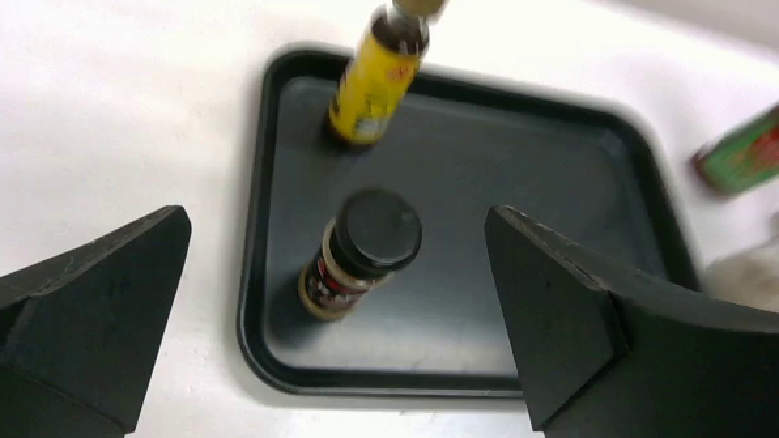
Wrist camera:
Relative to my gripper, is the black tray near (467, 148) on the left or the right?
right
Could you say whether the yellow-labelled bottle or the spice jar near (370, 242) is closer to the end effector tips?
spice jar
